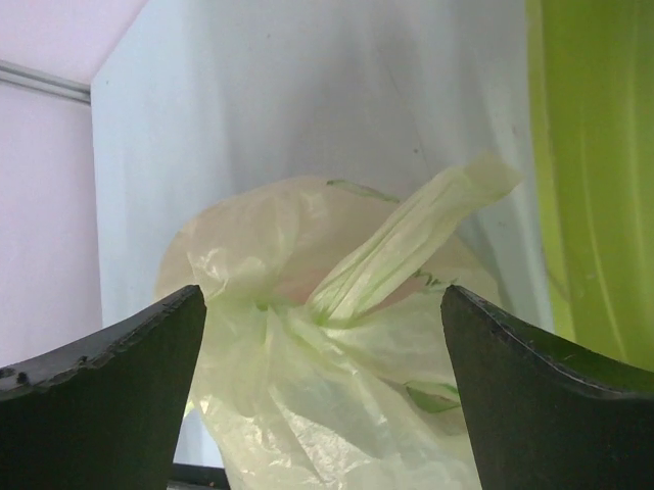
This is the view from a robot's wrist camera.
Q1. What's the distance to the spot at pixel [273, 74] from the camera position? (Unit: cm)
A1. 47.0cm

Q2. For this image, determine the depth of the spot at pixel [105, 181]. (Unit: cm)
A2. 78.5cm

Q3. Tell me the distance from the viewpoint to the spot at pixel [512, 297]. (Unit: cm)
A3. 28.7cm

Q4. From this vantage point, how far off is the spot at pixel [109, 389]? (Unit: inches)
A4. 3.3in

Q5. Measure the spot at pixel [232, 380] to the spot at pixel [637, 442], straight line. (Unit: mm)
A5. 174mm

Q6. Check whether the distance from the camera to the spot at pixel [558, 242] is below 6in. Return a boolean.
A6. False

